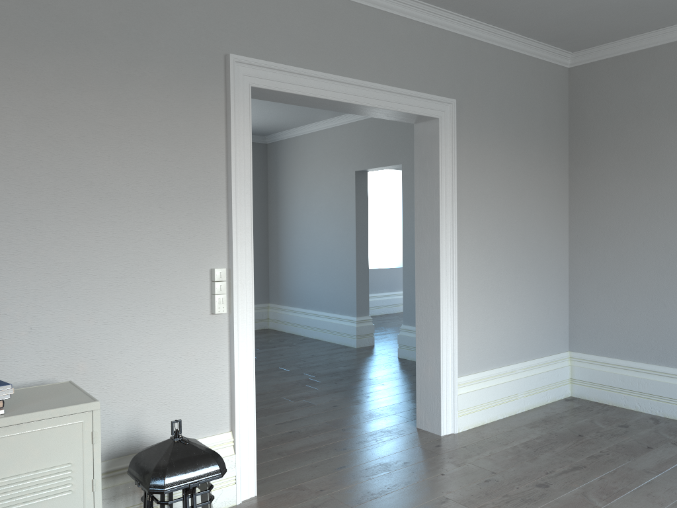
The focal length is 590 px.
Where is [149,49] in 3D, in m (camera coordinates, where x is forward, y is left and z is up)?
(2.63, 0.85, 0.90)

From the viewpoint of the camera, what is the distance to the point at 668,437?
148 inches

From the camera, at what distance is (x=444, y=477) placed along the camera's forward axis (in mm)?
3181

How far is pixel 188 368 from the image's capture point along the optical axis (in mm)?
2759

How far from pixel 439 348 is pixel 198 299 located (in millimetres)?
1732

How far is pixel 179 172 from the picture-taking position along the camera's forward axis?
272 cm

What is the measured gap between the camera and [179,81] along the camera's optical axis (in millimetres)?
2716

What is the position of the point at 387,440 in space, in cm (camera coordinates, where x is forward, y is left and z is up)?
(377, -32, -122)

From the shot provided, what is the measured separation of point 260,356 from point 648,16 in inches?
187

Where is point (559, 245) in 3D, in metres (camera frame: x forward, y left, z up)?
(4.69, -1.77, 0.04)

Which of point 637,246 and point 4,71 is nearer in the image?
point 4,71

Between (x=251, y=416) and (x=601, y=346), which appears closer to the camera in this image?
(x=251, y=416)

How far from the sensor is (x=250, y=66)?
9.57 feet

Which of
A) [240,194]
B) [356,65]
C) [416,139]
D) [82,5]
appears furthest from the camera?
[416,139]

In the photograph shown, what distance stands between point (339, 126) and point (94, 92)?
4.80m

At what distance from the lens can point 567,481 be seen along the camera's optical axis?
3.11 metres

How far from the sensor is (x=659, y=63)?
419 centimetres

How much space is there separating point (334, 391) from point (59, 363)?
287cm

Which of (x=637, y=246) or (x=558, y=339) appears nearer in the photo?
(x=637, y=246)

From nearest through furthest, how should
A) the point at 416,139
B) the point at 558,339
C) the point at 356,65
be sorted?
the point at 356,65
the point at 416,139
the point at 558,339

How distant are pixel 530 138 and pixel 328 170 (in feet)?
10.7

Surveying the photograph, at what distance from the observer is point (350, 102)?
3.33 meters

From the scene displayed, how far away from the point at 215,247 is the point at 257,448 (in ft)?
4.89
